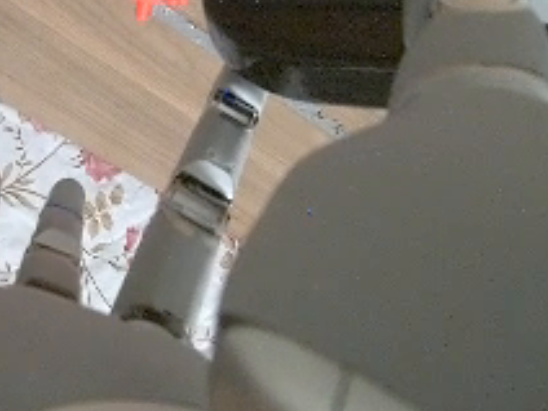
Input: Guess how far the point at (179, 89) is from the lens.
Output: 52.4 cm
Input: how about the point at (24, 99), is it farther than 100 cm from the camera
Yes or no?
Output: no
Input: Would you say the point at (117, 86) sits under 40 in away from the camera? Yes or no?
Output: yes
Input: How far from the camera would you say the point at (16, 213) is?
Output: 59.5 cm
